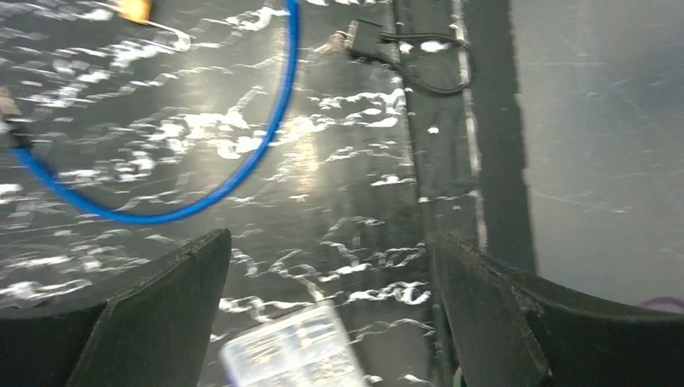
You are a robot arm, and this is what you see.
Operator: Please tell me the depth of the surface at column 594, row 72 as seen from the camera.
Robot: 0.360 m
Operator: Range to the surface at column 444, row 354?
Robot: 0.402 m
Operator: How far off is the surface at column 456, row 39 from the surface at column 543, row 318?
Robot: 0.367 m
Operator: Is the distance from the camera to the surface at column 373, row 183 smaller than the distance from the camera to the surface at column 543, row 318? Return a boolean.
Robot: False
